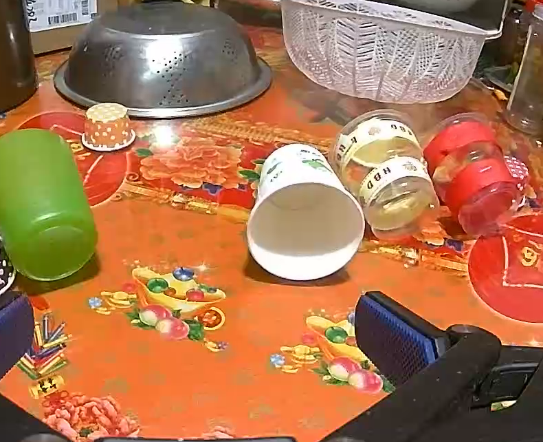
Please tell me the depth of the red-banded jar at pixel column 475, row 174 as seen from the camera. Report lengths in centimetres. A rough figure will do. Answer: approximately 37 centimetres
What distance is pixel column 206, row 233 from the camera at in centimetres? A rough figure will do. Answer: approximately 37 centimetres
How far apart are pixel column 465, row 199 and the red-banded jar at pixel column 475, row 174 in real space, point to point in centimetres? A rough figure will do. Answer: approximately 2 centimetres
